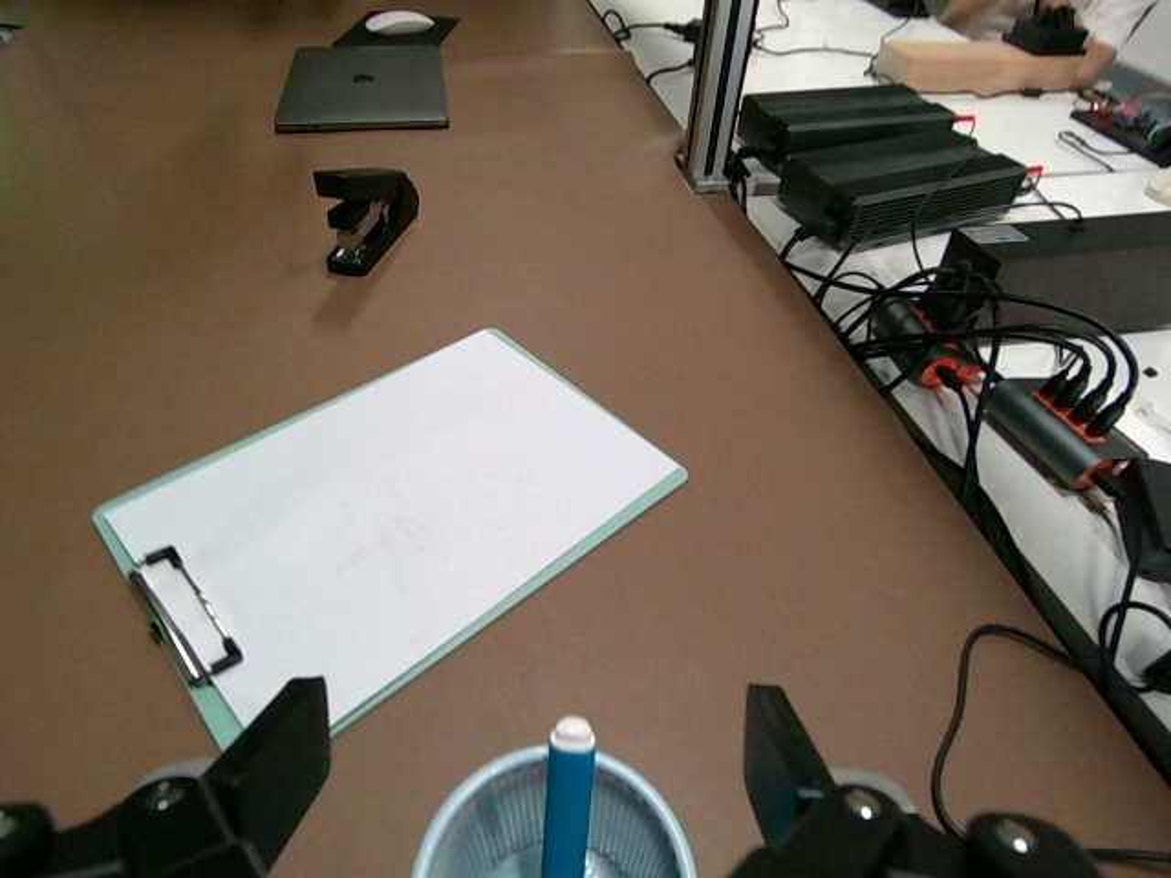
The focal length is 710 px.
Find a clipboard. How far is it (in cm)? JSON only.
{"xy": [339, 547], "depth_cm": 42.0}
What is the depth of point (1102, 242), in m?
0.60
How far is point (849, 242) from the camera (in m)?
0.71
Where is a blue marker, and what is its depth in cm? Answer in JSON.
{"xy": [571, 741], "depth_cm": 22.9}
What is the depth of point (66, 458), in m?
0.46
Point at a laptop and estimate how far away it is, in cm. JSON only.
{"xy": [339, 86], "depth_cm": 94.8}
